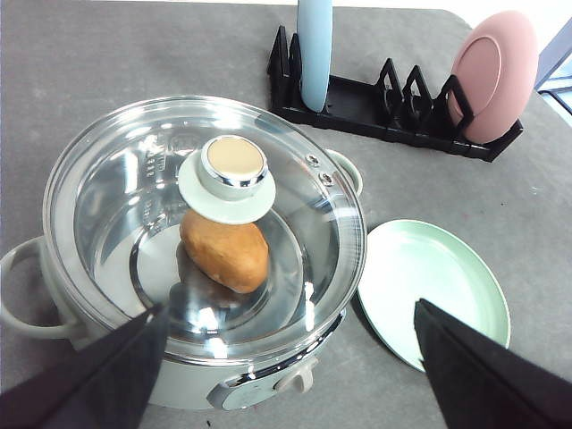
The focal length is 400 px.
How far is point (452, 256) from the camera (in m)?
0.558
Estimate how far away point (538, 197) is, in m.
0.709
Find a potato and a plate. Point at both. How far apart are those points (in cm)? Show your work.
Potato: pixel (229, 252), depth ~ 34.3 cm
Plate: pixel (416, 261), depth ~ 54.1 cm
Difference across the image ~ 21.8 cm
Depth difference = 54.1 - 34.3 = 19.8 cm
Total distance = sqrt(difference across the image**2 + depth difference**2) = sqrt(21.8**2 + 19.8**2) = 29.4 cm
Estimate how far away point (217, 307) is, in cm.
38.6
